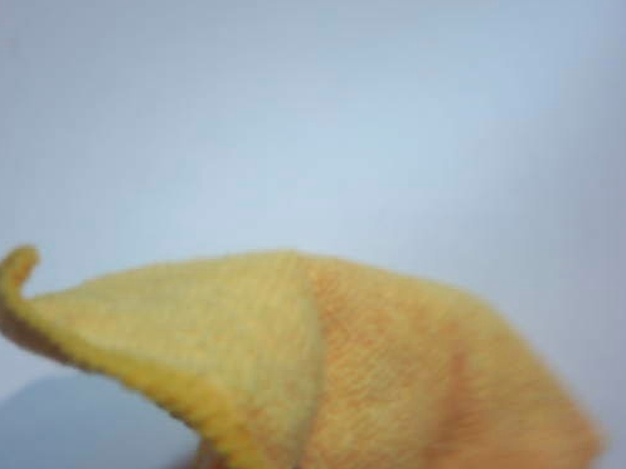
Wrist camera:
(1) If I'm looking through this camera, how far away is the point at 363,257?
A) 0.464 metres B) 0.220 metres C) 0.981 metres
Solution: B
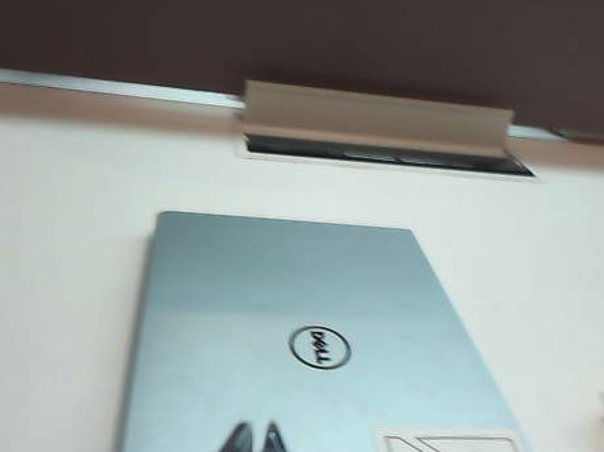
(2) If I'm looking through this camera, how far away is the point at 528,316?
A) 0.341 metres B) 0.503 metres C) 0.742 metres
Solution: B
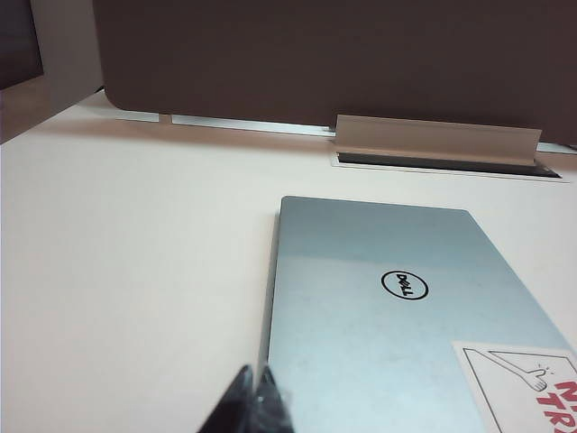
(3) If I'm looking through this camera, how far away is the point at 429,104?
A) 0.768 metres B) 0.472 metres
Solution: A
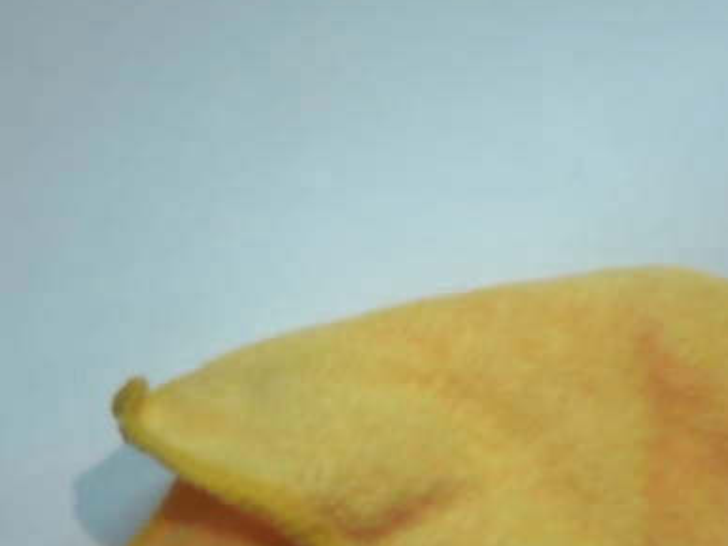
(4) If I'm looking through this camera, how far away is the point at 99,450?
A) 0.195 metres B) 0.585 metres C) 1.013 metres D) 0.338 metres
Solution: A
